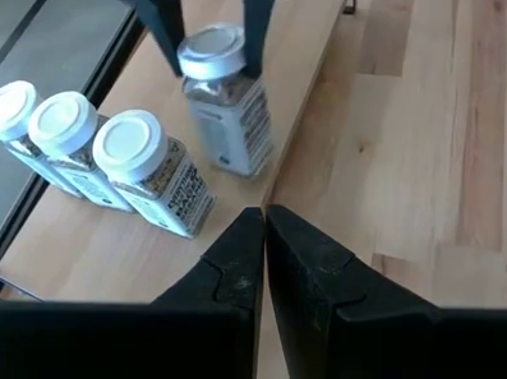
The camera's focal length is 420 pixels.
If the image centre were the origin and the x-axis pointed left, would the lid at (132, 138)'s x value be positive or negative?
positive
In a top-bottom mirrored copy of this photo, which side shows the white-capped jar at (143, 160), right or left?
left
